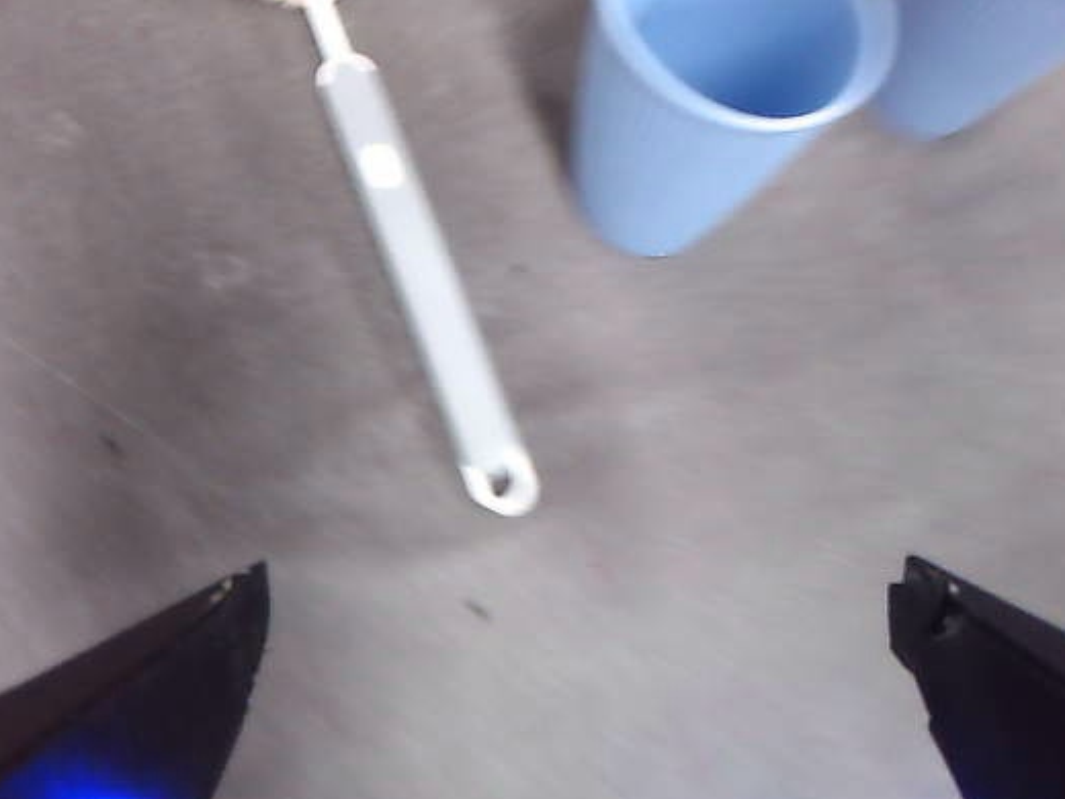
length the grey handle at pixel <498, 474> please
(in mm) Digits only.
171

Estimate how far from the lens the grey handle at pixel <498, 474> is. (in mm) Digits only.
309

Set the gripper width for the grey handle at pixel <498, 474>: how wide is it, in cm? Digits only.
2.1

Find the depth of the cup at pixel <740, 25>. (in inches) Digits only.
12.2

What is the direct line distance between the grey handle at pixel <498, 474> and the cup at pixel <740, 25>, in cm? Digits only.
17.0

